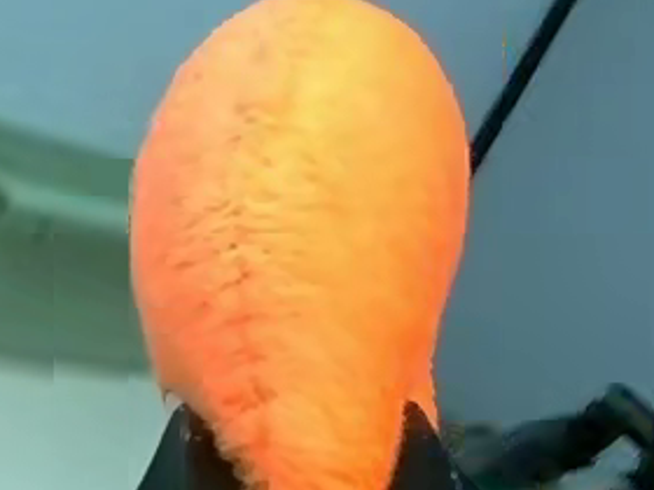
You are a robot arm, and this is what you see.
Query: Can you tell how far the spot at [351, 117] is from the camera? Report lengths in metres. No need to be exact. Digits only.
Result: 0.08
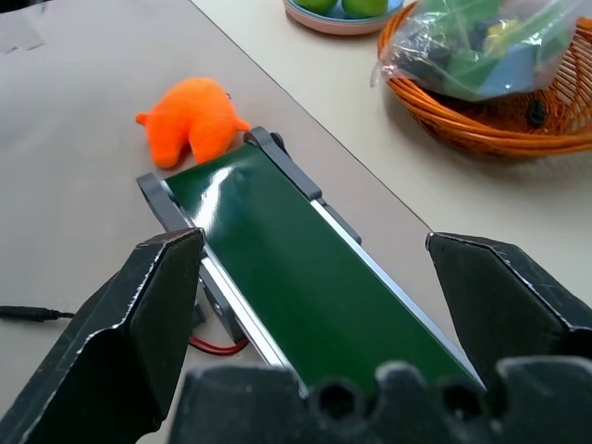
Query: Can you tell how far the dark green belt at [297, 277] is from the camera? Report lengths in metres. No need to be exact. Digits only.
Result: 0.23
